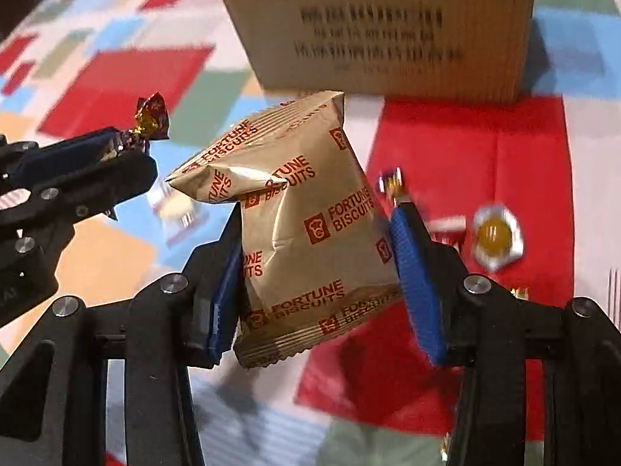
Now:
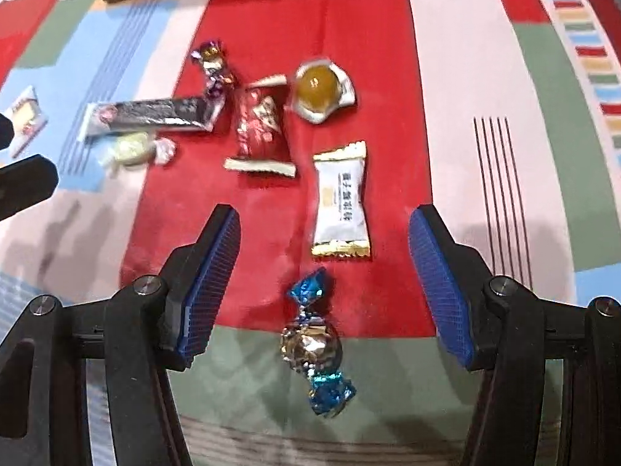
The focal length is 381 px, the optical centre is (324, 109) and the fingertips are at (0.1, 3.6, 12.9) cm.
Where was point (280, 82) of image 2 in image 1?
[459, 222]
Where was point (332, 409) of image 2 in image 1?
out of view
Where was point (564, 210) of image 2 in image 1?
out of view
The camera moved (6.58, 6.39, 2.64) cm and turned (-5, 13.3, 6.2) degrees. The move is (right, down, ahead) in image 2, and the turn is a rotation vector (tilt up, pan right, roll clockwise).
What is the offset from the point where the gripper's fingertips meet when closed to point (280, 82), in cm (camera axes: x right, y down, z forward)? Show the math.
Match in image 1: (459, 222)
Lens distortion: too large to triangulate
Depth by eye ≈ 22.1 cm
Right of the camera = (x - centre x) × depth / focal length = (280 - 324) × 22.1 / 381 = -2.6 cm
Down from the camera = (y - centre y) × depth / focal length = (82 - 109) × 22.1 / 381 = -1.6 cm
From the fingertips = (right, down, depth) - fingertips = (-2.6, -1.6, 22.1) - (0.1, 3.6, 12.9) = (-2.7, -5.2, 9.2) cm
Between the fingers? no
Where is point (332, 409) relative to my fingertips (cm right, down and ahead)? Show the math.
Match in image 1: out of view, so can't triangulate
Depth by eye ≈ 11.8 cm
Right of the camera ≈ 0.3 cm
Down from the camera ≈ 12.0 cm
From the fingertips = (right, down, depth) - fingertips = (0.3, 12.0, 11.8) - (0.1, 3.6, 12.9) = (0.2, 8.4, -1.1) cm
Between the fingers? no
